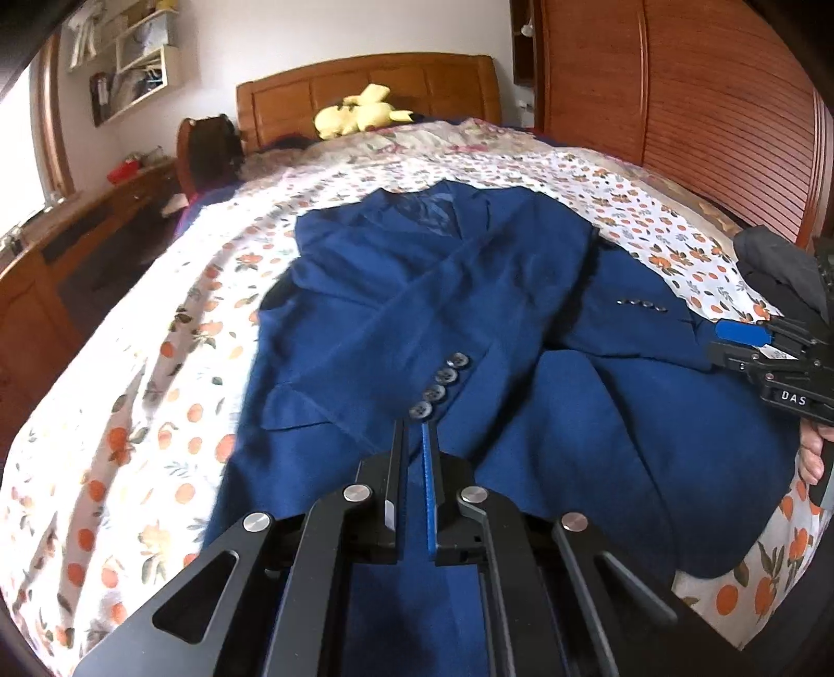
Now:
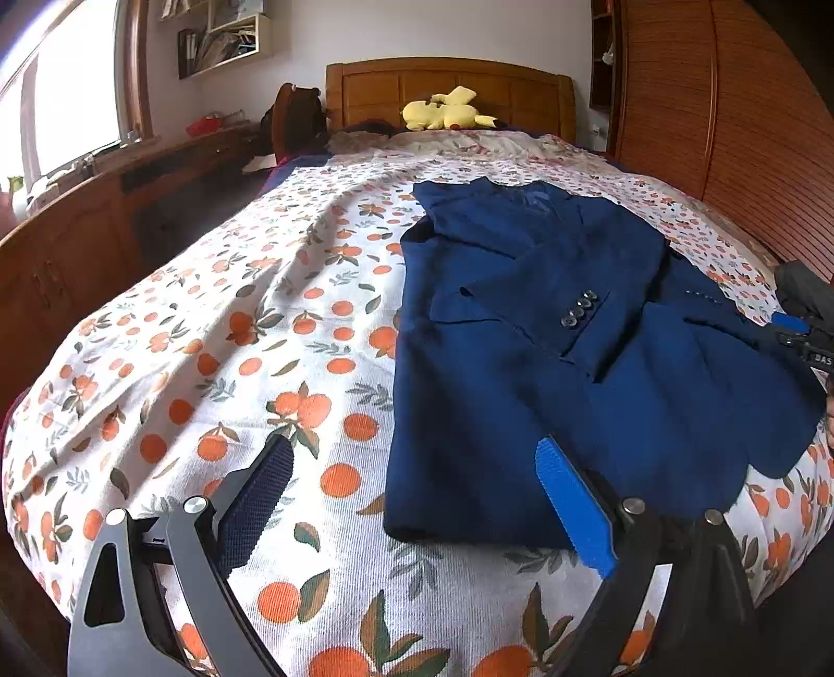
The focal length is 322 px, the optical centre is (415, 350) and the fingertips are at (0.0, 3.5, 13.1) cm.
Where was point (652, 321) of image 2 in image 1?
[548, 381]
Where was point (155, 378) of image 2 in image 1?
[68, 507]
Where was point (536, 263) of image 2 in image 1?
[397, 316]
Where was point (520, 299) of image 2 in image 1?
[359, 387]
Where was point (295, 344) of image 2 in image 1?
[155, 465]
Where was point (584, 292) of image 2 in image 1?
[448, 358]
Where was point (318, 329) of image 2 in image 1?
[174, 443]
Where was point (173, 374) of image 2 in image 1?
[76, 505]
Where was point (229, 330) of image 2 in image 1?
[110, 450]
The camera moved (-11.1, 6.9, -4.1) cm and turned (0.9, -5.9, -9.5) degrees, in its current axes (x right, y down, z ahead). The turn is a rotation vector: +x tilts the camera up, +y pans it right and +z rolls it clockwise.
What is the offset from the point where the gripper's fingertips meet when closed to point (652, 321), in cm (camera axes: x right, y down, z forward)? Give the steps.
Same point in image 1: (548, 381)
Lens distortion: too large to triangulate
Depth by eye ≈ 23.6 cm
Right of the camera ≈ 21.9 cm
Down from the camera ≈ -2.7 cm
From the fingertips = (right, down, depth) - fingertips = (21.9, -2.7, 23.6) - (0.0, 3.5, 13.1) = (21.9, -6.2, 10.5) cm
Is that point where the fingertips would close? no
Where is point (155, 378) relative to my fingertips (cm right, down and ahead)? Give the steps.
Same point in image 1: (68, 507)
Lens distortion: too large to triangulate
Depth by eye ≈ 20.5 cm
Right of the camera ≈ -21.9 cm
Down from the camera ≈ 2.3 cm
From the fingertips = (right, down, depth) - fingertips = (-21.9, 2.3, 20.5) - (0.0, 3.5, 13.1) = (-21.9, -1.2, 7.4) cm
Is that point where the fingertips would close? no
